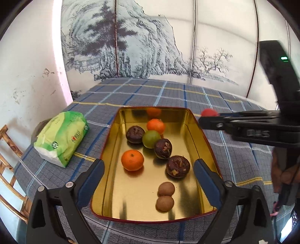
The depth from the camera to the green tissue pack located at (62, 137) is 189 mm.
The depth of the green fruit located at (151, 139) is 218 mm.
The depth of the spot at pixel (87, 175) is 73 mm.
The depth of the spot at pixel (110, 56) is 635 mm.
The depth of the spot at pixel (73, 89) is 810 mm.
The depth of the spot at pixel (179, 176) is 174 mm.
